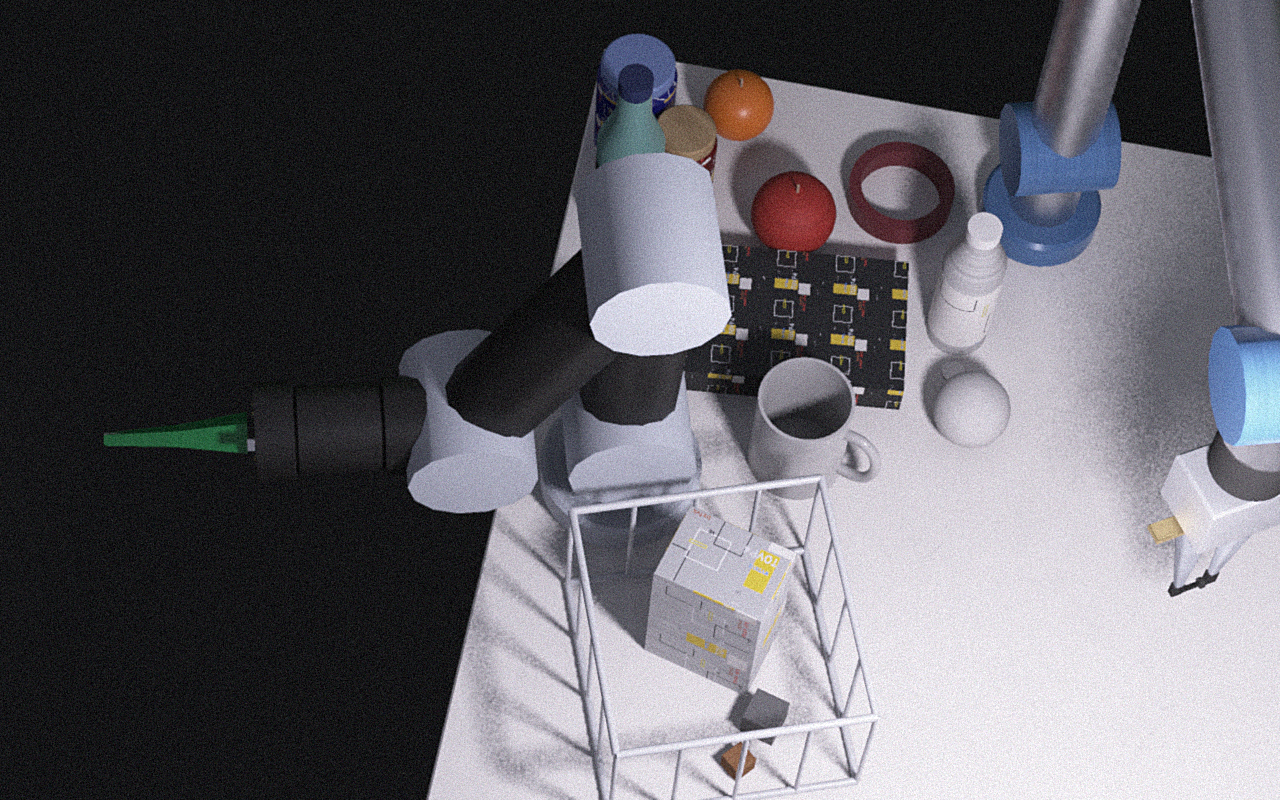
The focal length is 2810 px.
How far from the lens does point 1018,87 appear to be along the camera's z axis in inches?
142.58

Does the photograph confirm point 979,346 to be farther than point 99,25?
No

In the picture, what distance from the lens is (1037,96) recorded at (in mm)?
2440

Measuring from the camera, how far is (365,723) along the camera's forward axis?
3.147 m

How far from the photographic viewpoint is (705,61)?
11.871ft

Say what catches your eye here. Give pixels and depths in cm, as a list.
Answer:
- block (733, 761): 230.5 cm
- mug (806, 428): 248.0 cm

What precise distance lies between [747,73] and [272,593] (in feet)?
3.164

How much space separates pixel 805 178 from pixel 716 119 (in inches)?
4.56

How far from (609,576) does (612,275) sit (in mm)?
399

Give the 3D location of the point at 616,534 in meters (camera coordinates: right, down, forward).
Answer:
(-0.020, 0.115, 2.390)

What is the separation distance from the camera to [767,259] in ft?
8.297

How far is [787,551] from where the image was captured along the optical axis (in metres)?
2.256

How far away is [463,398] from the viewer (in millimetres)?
2266

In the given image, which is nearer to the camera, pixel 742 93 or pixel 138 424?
pixel 742 93

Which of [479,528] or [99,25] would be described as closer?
[479,528]

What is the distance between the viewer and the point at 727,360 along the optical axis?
8.121 ft

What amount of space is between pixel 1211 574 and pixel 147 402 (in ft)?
5.059

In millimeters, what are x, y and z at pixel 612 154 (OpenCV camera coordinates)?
(-24, -214, 2442)
